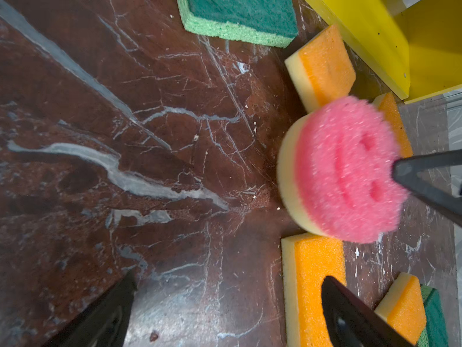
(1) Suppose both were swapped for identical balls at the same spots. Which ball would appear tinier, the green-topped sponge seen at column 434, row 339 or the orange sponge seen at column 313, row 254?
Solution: the green-topped sponge
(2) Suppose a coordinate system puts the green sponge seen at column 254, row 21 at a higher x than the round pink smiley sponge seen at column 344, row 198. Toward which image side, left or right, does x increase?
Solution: left
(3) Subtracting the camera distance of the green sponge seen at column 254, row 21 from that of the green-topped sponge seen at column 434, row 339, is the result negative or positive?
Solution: positive
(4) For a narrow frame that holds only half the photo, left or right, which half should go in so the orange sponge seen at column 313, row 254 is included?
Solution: right
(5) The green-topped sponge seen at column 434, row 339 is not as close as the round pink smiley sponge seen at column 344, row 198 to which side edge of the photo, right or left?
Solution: left
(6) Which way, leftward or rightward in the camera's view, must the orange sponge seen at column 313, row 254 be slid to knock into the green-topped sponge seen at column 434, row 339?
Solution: rightward
